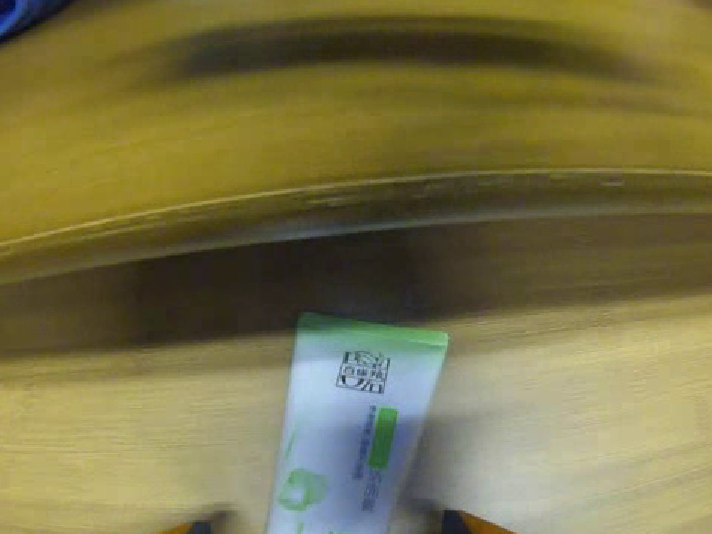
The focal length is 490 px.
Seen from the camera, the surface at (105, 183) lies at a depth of 93 mm.
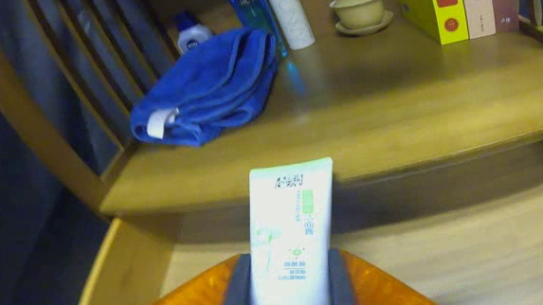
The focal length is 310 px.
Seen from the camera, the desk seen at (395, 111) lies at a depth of 267 mm.
